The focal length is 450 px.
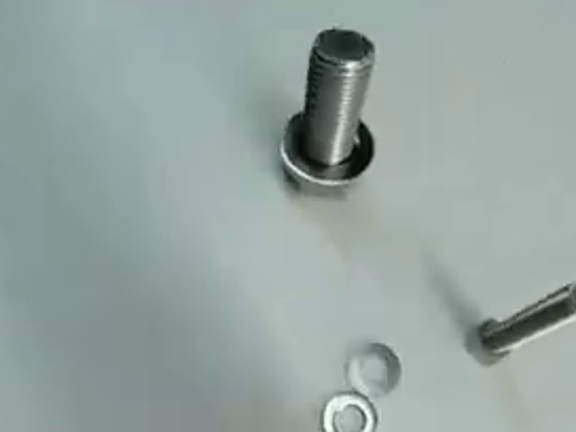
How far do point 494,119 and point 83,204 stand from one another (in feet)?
0.63

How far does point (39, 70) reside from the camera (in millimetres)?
218

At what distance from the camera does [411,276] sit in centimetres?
16.5

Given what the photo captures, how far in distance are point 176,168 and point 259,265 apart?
5.7 centimetres

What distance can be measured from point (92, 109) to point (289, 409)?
6.49 inches

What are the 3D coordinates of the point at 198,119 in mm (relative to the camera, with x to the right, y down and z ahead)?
(-40, -44, 197)

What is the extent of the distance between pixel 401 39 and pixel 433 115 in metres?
0.06

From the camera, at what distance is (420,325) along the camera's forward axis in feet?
0.51

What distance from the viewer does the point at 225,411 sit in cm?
14.2

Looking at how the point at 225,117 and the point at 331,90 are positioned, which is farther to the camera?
the point at 225,117

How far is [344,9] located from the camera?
0.772ft

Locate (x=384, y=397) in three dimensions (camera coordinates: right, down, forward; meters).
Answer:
(0.033, 0.062, 0.144)

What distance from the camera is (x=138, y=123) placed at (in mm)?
196

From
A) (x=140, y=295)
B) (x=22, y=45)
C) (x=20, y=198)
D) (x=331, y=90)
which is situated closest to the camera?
(x=331, y=90)

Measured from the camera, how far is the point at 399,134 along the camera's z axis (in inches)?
7.67

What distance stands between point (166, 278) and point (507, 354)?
0.436ft

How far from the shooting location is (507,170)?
18.9cm

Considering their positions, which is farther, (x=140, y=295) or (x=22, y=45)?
(x=22, y=45)

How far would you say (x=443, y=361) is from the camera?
0.493 feet

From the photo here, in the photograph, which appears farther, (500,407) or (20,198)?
(20,198)

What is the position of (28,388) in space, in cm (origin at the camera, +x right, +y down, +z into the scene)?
(-10.2, 6.1, 14.3)

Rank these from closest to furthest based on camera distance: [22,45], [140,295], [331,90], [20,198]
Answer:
1. [331,90]
2. [140,295]
3. [20,198]
4. [22,45]

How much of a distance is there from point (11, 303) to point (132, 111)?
0.10 m
